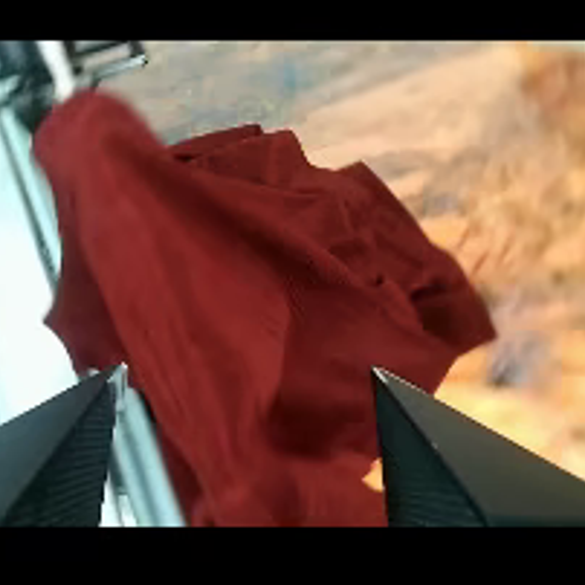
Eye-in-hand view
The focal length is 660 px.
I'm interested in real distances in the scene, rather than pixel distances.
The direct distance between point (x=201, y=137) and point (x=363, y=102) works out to 15.3 centimeters.
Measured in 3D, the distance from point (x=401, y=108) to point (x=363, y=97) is 4.0 centimeters.
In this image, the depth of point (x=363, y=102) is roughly 61.9 centimeters.
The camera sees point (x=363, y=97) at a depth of 62.3 centimeters.
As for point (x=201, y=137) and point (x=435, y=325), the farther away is point (x=201, y=137).
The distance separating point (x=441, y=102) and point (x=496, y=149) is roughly 7.0 centimeters.
